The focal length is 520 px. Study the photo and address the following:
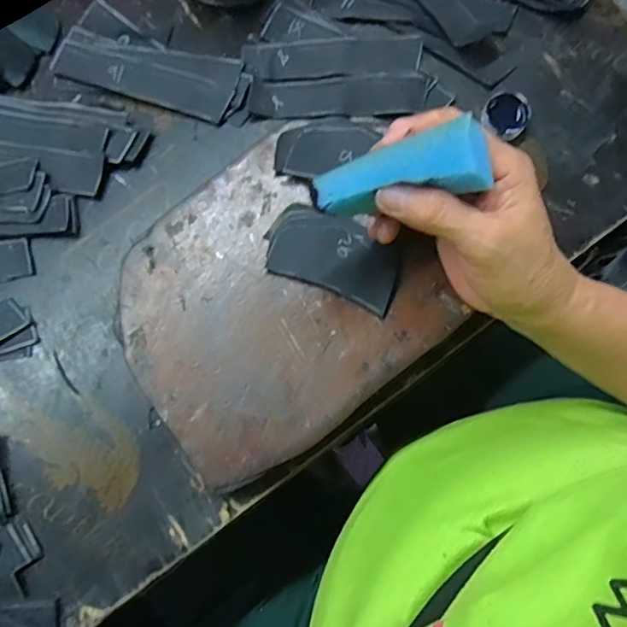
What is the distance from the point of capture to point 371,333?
31.9cm

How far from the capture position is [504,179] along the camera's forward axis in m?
0.259

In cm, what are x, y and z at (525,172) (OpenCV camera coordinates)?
(10.6, -7.1, 25.9)

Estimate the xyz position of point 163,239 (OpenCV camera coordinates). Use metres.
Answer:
(-0.096, -0.047, 0.332)

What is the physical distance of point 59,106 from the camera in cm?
37.0

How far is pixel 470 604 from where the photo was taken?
0.734 ft

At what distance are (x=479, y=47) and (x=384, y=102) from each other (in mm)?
84

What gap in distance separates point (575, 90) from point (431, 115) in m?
0.185

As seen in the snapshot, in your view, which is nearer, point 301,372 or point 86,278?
point 301,372

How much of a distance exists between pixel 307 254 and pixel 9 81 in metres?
0.257

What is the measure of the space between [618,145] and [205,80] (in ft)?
0.960

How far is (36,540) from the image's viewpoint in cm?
31.4

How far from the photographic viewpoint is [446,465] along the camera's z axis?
1.072ft

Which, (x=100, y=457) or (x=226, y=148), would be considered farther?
(x=226, y=148)

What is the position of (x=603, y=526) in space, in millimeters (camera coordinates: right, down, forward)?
(119, 88, 213)

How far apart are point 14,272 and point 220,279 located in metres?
0.144

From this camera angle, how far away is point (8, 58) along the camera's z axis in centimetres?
37.6

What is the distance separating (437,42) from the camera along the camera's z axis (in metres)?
0.373

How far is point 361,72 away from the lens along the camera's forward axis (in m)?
0.367

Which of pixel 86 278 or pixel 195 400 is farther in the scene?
pixel 86 278

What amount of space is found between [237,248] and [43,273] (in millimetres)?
136
